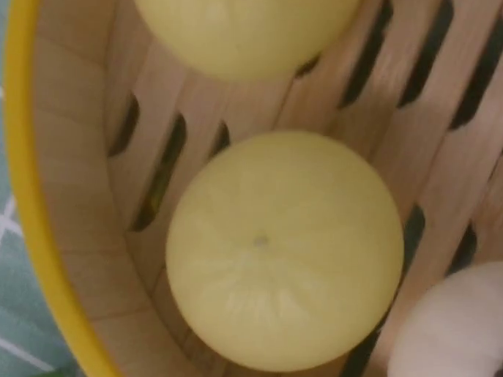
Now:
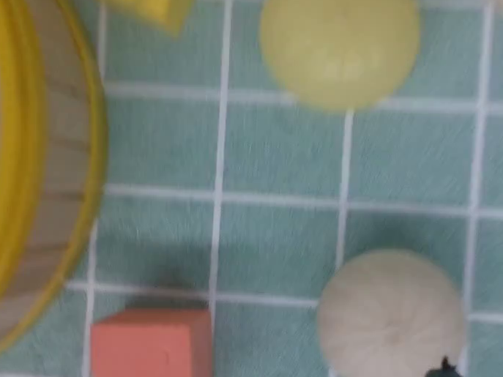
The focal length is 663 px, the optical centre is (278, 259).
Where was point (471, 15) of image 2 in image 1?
out of view
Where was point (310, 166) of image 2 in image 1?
out of view
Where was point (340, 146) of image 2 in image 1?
out of view
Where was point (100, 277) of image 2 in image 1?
out of view
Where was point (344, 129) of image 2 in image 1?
out of view
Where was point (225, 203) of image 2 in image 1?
out of view
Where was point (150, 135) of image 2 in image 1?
out of view
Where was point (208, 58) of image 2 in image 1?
out of view
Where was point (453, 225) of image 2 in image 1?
out of view
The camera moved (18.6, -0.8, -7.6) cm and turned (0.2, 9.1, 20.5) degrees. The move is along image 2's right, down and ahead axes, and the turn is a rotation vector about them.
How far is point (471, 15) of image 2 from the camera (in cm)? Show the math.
Match in image 1: out of view, so can't triangulate
Depth by eye ≈ 24.9 cm
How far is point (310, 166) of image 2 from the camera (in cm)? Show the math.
Match in image 1: out of view, so can't triangulate
Depth by eye ≈ 25.5 cm
